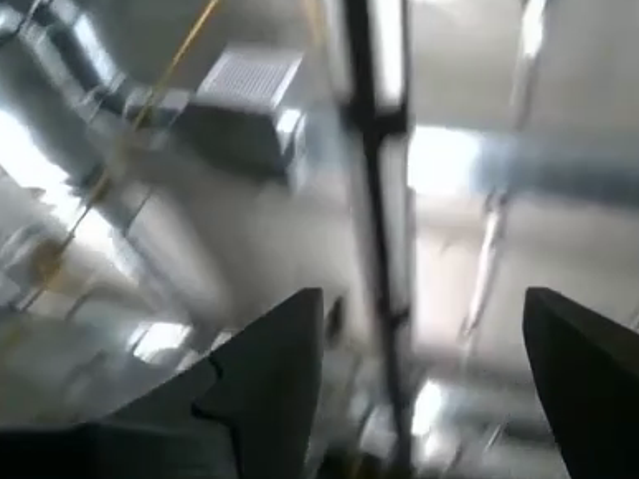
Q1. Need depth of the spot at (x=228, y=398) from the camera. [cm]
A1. Roughly 6.5 cm.

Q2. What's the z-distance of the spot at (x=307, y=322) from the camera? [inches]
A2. Estimated at 3.6 in.

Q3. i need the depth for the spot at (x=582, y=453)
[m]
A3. The depth is 0.081 m.

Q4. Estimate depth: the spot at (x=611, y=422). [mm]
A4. It's about 72 mm away.

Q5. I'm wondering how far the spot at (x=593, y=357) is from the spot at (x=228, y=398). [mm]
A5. About 53 mm.

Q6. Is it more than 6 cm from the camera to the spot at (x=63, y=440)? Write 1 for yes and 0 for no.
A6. 0

